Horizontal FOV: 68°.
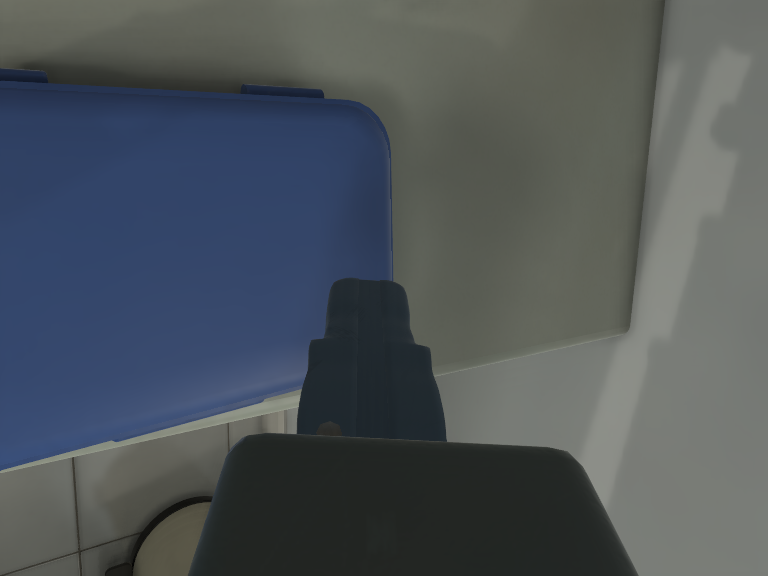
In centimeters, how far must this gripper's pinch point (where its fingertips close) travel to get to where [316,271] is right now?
9.5

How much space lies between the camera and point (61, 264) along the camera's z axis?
19.9 centimetres

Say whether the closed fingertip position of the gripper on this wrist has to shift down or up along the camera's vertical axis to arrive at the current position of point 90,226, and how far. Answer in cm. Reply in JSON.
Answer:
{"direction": "up", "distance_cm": 2.7}

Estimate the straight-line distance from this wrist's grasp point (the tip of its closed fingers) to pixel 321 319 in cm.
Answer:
9.9

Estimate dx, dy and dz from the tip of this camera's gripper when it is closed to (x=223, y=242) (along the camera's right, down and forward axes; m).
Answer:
(-0.060, -0.023, 0.063)

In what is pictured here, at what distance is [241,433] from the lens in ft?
4.187

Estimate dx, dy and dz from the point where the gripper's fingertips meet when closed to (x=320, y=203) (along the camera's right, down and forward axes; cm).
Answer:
(-2.3, -4.3, 8.6)

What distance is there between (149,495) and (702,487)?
104.3 cm

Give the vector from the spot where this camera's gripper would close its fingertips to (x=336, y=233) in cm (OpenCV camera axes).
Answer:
(-1.7, -3.0, 9.3)

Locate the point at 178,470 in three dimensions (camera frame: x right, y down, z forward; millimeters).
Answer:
(-433, 385, 1204)

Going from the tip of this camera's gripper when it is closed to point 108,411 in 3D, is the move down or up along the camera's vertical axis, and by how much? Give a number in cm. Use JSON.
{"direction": "down", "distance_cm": 4.2}

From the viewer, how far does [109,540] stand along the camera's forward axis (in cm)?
114.2

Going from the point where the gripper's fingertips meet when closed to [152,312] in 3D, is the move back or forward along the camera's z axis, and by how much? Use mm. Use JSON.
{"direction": "forward", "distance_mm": 51}

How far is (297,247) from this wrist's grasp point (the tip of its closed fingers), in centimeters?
9.2

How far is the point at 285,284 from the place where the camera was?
251 millimetres

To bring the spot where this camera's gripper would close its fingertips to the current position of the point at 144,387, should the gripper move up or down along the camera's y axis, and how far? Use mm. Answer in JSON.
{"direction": "down", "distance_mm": 34}

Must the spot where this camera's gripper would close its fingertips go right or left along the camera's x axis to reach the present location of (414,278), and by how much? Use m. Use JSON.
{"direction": "right", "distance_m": 0.026}

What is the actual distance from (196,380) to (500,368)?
527mm

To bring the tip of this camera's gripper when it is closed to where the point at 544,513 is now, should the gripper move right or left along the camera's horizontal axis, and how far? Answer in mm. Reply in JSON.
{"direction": "right", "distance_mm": 17}

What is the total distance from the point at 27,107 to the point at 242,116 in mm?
74
